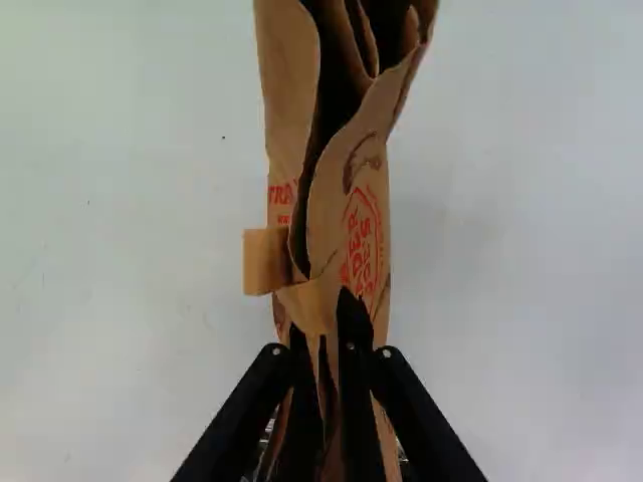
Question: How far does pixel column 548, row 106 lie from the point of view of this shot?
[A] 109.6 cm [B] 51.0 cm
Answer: [B]

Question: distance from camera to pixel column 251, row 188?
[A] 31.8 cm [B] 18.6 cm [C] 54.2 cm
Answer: [C]

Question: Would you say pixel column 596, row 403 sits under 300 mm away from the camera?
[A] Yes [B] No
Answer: [B]

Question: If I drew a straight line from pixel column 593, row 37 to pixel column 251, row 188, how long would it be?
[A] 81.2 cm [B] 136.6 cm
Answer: [A]

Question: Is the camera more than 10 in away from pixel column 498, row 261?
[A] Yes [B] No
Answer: [A]

